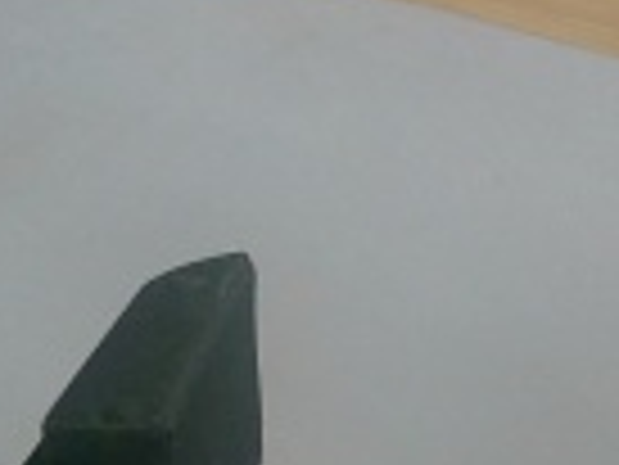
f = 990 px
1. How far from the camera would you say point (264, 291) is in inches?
11.2
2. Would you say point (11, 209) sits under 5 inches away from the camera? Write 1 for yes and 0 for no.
0
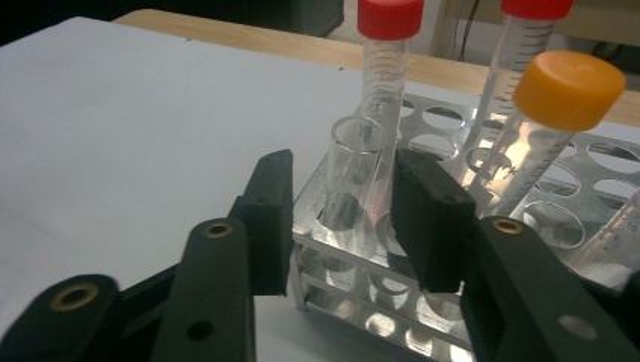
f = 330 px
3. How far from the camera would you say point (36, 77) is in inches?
13.5
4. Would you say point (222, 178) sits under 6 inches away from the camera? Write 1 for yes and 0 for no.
0
